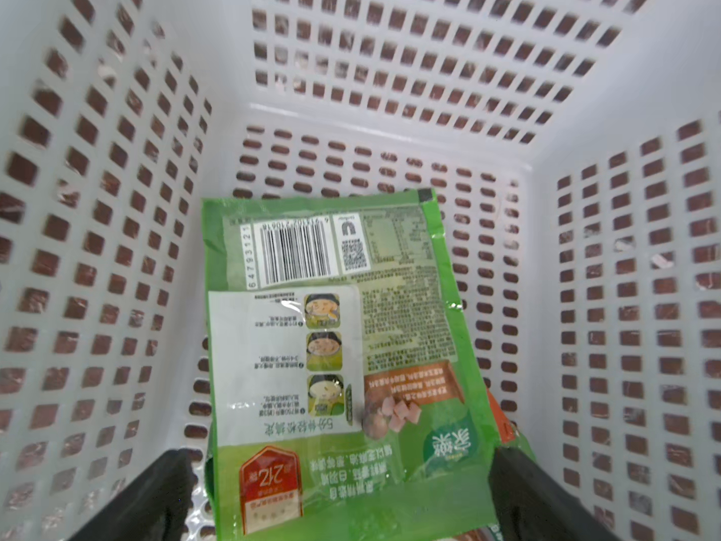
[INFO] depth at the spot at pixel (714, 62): 15.1cm.
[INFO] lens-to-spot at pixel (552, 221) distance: 20.8cm.
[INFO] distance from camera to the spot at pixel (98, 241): 11.1cm.
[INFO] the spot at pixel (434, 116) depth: 20.1cm.
